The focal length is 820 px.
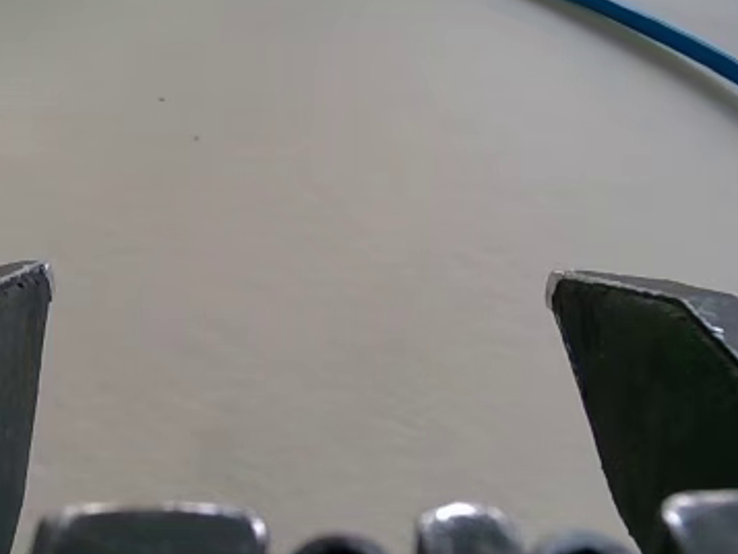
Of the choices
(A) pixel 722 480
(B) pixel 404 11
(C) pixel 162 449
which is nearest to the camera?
(A) pixel 722 480

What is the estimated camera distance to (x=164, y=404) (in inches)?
5.62

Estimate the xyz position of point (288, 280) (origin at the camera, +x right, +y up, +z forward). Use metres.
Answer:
(-0.016, -0.001, 0.162)

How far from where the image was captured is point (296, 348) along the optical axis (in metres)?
0.152

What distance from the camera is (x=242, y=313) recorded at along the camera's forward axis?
0.513 ft

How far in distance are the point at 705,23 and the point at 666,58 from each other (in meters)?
0.020

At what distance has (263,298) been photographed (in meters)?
0.159

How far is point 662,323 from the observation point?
0.275 feet

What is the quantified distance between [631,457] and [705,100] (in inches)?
5.68

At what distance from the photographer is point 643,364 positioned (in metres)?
0.087

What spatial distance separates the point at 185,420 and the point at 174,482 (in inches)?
0.46

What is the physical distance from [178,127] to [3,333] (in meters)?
0.121

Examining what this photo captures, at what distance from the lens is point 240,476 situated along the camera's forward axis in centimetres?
13.6

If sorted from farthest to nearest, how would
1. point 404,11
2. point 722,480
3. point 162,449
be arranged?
point 404,11 > point 162,449 > point 722,480

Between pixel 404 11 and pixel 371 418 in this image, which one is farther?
pixel 404 11

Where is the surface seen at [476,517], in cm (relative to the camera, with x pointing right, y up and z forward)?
(0.8, -1.7, 6.1)

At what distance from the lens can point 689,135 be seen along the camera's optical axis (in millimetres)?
200

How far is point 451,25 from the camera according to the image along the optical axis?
224 mm

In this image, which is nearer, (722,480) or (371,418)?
(722,480)

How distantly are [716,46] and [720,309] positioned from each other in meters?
0.165

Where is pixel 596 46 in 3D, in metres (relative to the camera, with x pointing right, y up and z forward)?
(0.058, 0.060, 0.221)

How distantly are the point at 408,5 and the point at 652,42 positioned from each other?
64 millimetres
